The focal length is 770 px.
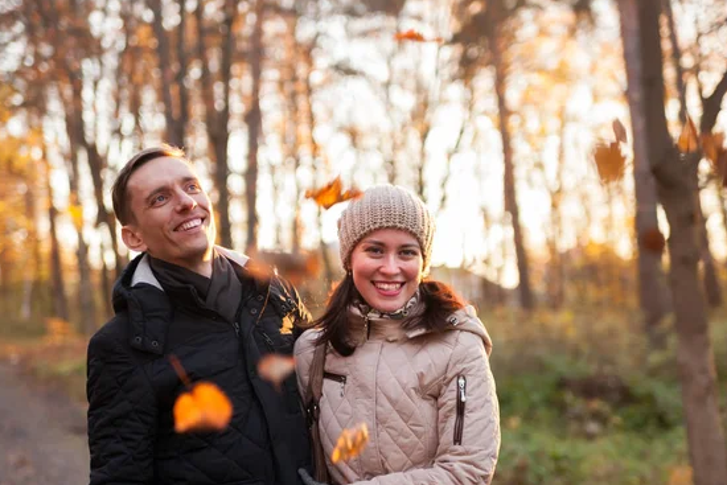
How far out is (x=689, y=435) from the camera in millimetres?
4413

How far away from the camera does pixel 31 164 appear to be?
23135 millimetres

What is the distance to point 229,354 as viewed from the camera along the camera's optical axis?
2.62 m

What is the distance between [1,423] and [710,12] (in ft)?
30.6

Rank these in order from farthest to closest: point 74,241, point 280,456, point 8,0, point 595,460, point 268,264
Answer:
point 74,241 > point 8,0 > point 595,460 > point 268,264 > point 280,456

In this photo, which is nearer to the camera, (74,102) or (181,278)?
(181,278)

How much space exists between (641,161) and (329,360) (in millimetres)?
9799

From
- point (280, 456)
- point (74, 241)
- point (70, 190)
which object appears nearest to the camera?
point (280, 456)

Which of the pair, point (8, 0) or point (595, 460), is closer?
point (595, 460)

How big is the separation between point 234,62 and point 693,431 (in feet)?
41.3

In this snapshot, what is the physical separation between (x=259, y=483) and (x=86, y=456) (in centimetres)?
546

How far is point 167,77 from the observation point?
8.77 m

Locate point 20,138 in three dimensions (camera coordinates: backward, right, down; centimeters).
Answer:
(-2146, -946, -288)

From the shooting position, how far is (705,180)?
403 cm

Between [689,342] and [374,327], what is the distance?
7.98ft

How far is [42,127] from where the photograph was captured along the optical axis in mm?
20409

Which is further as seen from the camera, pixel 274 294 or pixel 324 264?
pixel 324 264

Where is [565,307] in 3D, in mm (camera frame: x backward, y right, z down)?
(-16454, 4293, 1380)

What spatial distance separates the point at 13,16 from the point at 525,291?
38.5ft

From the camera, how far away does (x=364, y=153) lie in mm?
23851

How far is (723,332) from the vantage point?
36.7ft

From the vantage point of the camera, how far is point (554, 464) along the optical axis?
778cm

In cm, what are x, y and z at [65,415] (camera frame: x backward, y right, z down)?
(-989, -380, 221)
